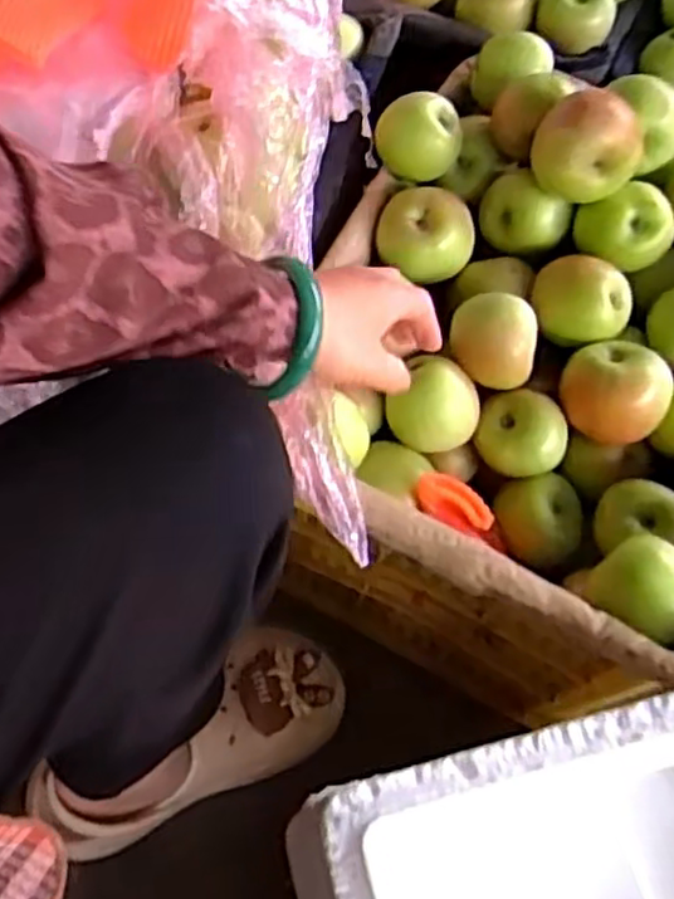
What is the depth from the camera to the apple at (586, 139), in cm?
60.6
